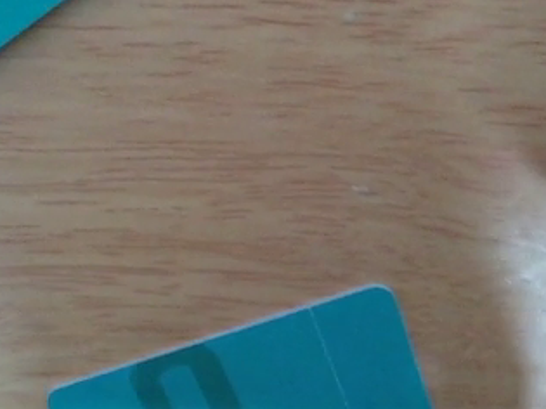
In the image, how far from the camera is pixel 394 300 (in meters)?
0.094

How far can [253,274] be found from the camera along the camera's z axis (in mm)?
93

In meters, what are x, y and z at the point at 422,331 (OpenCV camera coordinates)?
(0.021, 0.018, 0.096)

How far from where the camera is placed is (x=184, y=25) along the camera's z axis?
83 mm

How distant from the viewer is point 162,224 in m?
0.091

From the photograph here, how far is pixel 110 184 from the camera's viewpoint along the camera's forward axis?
0.293ft

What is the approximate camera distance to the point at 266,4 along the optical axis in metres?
0.082

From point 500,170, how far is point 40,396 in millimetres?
73

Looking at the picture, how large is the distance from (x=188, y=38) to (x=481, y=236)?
4.6 centimetres

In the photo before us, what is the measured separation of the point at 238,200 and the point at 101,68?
2.4 centimetres

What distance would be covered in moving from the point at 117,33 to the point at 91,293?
3.5 centimetres

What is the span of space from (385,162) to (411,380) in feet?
0.110

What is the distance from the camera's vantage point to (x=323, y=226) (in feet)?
0.298

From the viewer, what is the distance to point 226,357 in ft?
0.319

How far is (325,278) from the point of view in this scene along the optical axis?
93 mm

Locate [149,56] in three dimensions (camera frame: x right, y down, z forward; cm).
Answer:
(-1.5, -1.8, 8.4)

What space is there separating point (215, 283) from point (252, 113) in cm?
2.4

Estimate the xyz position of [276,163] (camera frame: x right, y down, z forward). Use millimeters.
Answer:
(1, -5, 88)
